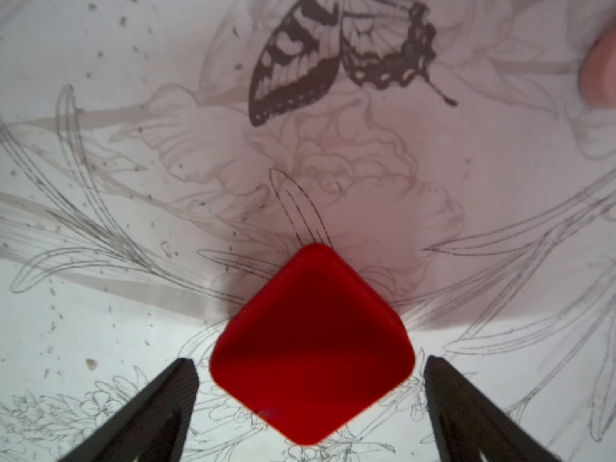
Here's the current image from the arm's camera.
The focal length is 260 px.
- which one closer to camera, point (x=240, y=349) or point (x=153, y=306)? Answer in a sentence.
- It's point (x=240, y=349).
- Depth of point (x=251, y=205) from the viewer, in millimetres? Tell me briefly.
- Depth: 96 millimeters.
- Checking: how far is point (x=435, y=179) from my camera right now, in millimetres? Tell me briefly.
- Close to 91 millimeters.
- depth of point (x=501, y=250)
Measure in millimetres. Tell me briefly.
- Close to 99 millimeters.
